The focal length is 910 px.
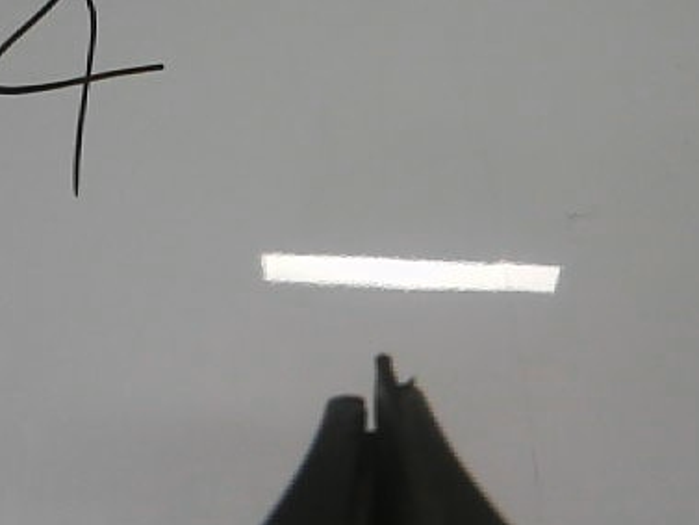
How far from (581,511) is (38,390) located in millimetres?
208

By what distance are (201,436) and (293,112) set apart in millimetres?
130

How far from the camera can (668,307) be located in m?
0.352

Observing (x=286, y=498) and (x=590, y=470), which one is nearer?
(x=286, y=498)

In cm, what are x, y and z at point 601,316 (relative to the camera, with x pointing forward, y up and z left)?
(35.2, -2.1, -9.7)

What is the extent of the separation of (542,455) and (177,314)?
0.148 meters

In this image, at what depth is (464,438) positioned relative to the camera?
34.7cm

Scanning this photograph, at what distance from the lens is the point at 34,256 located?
0.356m

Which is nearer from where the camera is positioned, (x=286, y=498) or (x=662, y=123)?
(x=286, y=498)

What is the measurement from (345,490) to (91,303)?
0.925 feet

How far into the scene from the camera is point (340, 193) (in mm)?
358

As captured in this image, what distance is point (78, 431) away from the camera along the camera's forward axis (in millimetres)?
348

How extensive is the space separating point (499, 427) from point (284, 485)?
83 mm

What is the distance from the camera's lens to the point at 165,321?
0.353 meters

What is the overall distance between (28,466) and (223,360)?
0.080 metres

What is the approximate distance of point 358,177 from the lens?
359 millimetres

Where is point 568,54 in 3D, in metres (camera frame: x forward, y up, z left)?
(0.365, 0.084, -0.089)

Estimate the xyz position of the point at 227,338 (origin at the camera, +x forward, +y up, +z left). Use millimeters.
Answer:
(352, -29, 47)

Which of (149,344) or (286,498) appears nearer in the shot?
(286,498)

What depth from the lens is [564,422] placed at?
1.141 ft

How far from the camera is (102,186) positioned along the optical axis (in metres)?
0.359
